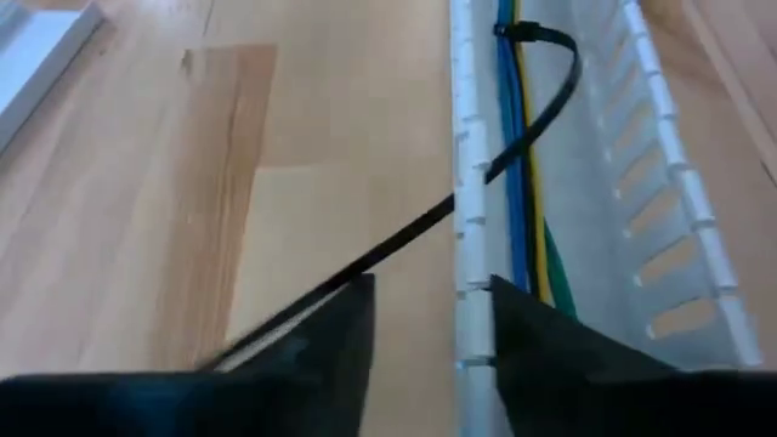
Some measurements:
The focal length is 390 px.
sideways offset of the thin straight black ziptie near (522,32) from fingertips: Right: 0.05 m
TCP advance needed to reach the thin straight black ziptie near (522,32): 0.10 m
